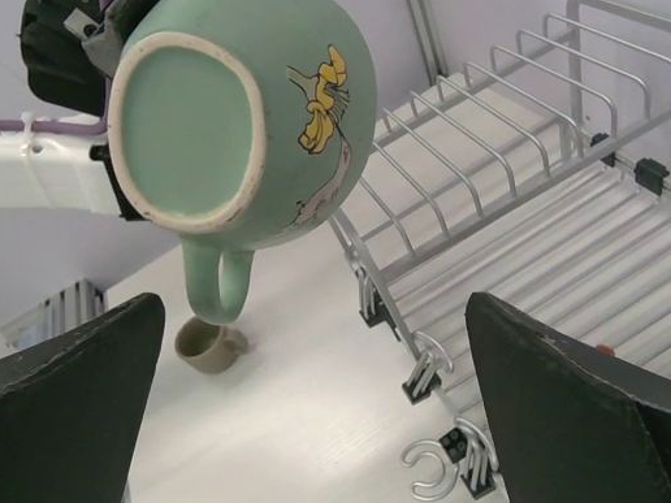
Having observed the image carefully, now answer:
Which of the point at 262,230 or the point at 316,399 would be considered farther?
the point at 316,399

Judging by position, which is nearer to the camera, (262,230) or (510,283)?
(262,230)

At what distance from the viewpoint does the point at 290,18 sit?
0.136 meters

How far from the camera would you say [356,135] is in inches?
6.14

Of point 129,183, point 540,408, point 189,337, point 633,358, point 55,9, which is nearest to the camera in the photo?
point 540,408

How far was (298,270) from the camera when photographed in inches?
27.63

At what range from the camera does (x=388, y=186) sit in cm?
74.5

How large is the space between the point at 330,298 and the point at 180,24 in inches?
21.37

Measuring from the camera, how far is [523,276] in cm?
56.7

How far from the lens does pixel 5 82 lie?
0.666m

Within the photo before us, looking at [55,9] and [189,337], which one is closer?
[55,9]

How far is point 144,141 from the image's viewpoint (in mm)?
125

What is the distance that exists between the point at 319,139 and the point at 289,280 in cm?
56.6

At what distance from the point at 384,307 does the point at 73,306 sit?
58.6 cm

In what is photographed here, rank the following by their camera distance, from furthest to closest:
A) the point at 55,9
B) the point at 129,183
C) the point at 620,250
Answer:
the point at 620,250, the point at 55,9, the point at 129,183

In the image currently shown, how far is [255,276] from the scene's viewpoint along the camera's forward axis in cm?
72.6

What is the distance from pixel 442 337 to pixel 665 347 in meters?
0.203

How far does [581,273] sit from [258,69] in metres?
0.505

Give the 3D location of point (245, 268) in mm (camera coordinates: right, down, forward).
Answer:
(-30, 5, 167)

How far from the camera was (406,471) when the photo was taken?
0.483 m

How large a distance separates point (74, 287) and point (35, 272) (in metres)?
0.066

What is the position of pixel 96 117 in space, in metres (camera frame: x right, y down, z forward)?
(-0.158, -0.089, 0.329)

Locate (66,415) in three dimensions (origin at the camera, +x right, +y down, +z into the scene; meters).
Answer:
(-0.050, 0.030, 0.094)
